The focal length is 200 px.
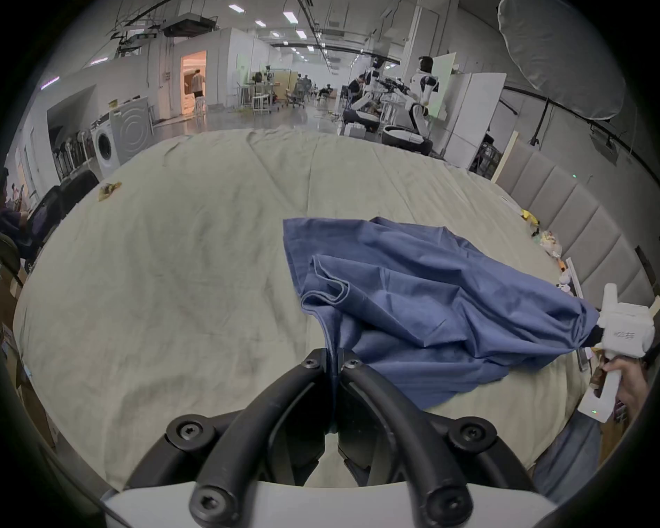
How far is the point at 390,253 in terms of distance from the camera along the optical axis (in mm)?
263

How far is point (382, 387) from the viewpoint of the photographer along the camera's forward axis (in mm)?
66

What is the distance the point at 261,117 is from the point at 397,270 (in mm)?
4807

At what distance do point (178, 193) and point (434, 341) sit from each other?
527 mm

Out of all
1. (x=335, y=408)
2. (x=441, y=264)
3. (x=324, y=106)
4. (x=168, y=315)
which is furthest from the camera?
(x=324, y=106)

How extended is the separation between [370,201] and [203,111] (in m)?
6.756

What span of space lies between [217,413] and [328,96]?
7.052m

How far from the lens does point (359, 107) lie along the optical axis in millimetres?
3007

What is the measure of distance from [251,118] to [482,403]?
502.7cm

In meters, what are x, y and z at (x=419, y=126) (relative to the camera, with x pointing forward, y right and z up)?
(2.183, 1.268, 1.956)

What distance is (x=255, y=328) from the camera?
19.2cm

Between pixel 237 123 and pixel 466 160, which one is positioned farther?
pixel 237 123

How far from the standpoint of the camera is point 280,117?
3428mm

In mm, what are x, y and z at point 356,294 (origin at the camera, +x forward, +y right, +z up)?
(179, 24, -28)

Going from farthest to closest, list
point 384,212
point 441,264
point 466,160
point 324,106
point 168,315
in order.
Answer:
point 324,106 > point 466,160 > point 384,212 > point 441,264 > point 168,315

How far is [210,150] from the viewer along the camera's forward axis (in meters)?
0.514

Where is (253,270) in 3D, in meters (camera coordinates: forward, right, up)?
(0.240, -0.098, -0.008)

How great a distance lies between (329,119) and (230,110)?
3015 mm

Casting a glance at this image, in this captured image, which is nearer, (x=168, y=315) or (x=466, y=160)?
(x=168, y=315)

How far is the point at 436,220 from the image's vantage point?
39.9 centimetres

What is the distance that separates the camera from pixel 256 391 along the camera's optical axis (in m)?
0.150

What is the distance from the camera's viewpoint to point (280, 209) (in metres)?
0.330

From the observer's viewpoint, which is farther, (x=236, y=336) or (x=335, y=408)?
(x=236, y=336)
